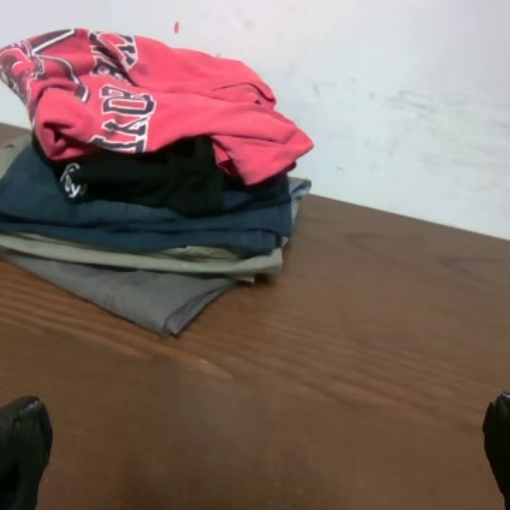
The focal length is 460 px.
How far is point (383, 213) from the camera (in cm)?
60.5
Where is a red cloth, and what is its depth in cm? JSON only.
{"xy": [122, 94], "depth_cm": 36.2}
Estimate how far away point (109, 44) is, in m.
0.397
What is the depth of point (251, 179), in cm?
37.0
